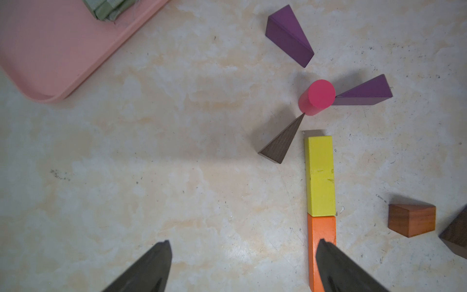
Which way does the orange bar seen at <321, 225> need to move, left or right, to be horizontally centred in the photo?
Left
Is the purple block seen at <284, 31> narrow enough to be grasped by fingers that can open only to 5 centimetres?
Yes
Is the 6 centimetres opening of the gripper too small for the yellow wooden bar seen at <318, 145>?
No
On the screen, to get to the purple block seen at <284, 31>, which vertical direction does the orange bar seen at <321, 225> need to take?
Up
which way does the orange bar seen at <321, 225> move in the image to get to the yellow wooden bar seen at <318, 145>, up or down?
Up
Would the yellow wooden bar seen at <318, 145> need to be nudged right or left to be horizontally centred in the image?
Left
